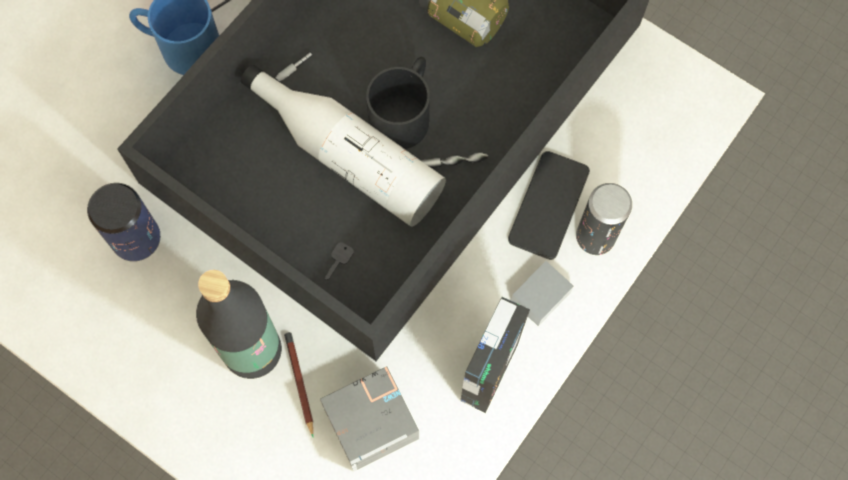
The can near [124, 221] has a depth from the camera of 4.7 ft.
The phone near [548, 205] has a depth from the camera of 5.1 ft.
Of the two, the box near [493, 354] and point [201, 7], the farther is point [201, 7].
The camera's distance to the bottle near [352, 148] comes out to 5.0 ft.
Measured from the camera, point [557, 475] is 6.9 ft away.
